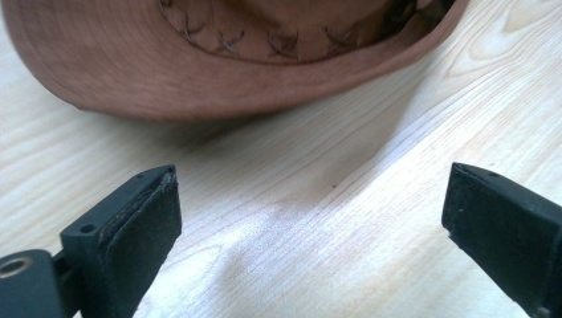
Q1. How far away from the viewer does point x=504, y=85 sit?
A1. I'd estimate 20.9 cm.

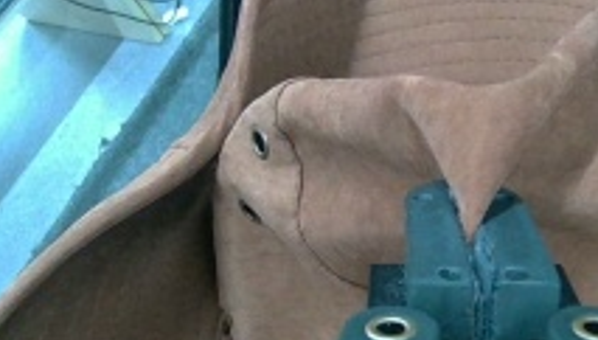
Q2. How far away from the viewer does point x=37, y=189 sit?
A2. I'd estimate 156.5 cm.

